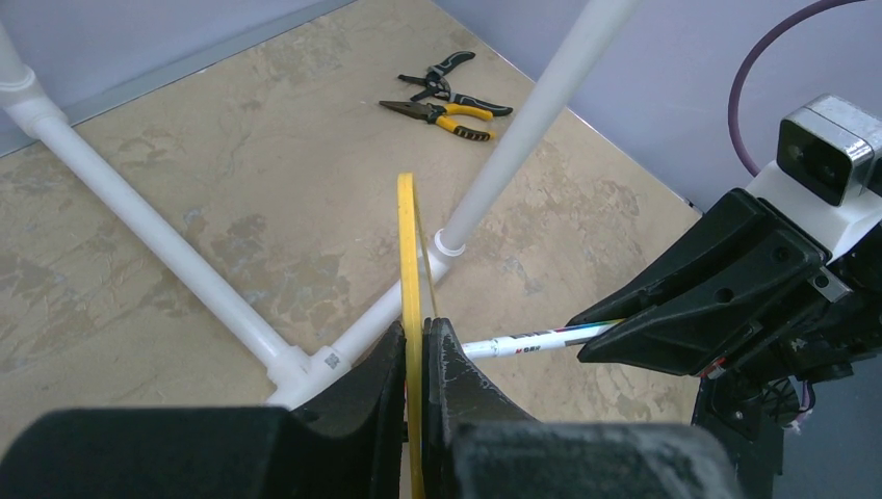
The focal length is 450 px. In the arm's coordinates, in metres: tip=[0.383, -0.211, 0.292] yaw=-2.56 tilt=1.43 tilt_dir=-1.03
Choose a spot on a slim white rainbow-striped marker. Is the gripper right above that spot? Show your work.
Slim white rainbow-striped marker: pixel (552, 338)
Spot straight below the gripper: (328, 455)
Gap right in the image: about 0.088 m
Gap up in the image: about 0.032 m
Image right, in the arm's axes = (cos(yaw), sin(yaw)) = (cos(-2.56), sin(-2.56)) = (-0.836, -0.549)
Image up, in the arm's axes = (-sin(yaw), cos(yaw)) = (0.549, -0.836)
Move = gap right * image right + gap up * image up = 0.088 * (-0.836, -0.549) + 0.032 * (0.549, -0.836) = (-0.056, -0.075) m
Goal = tip + move = (0.383, -0.211) + (-0.056, -0.075) = (0.327, -0.286) m
Distance to move = sqrt((-0.056)^2 + (-0.075)^2) = 0.094 m
Lined up (within 0.02 m)? 0.094 >= 0.02, so no
